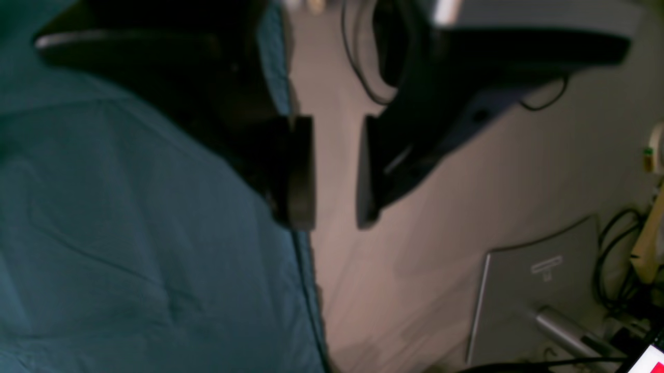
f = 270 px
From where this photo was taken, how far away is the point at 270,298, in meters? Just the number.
0.345

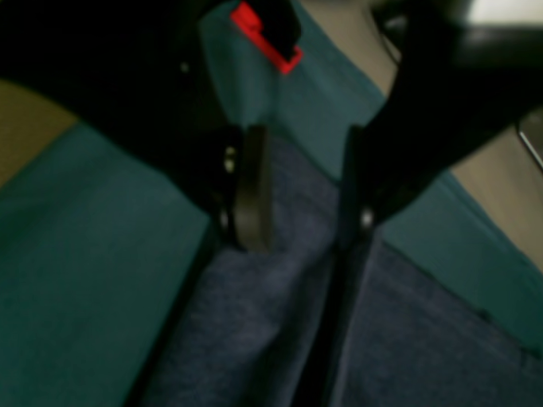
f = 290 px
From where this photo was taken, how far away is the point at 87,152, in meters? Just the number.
0.145

